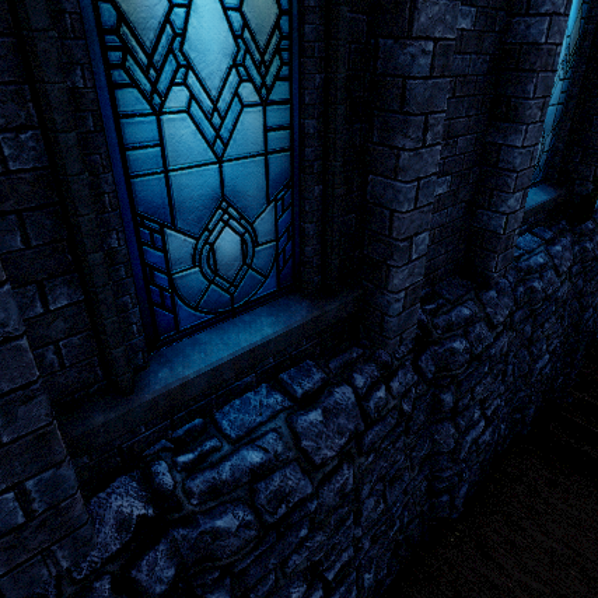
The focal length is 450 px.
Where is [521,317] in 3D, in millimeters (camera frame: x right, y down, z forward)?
(3014, 235, 5863)

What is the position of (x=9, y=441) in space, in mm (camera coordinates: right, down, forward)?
(-1253, 613, 2092)

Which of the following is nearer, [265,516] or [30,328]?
[30,328]

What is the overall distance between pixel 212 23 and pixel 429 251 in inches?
126

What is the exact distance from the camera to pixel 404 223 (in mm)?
3482

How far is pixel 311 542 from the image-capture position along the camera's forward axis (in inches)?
153

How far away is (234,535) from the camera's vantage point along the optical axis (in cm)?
322

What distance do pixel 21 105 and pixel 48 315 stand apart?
1.02 m

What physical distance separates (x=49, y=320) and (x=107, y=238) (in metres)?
0.51

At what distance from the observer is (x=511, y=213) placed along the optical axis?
4834 millimetres

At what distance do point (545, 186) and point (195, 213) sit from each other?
5774mm

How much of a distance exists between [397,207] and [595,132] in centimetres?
500

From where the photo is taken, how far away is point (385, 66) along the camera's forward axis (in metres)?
3.08

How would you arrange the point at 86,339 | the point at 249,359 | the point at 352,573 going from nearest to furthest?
the point at 86,339, the point at 249,359, the point at 352,573

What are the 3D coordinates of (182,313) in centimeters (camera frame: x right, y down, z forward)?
(-76, 8, 305)

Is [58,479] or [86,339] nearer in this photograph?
[58,479]

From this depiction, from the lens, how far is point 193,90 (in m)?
2.50

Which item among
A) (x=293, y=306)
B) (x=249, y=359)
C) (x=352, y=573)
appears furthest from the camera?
(x=352, y=573)

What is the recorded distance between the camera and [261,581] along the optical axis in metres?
3.58

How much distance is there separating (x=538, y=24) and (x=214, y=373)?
4241 millimetres

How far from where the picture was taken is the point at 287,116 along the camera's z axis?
117 inches

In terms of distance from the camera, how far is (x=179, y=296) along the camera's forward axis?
298cm
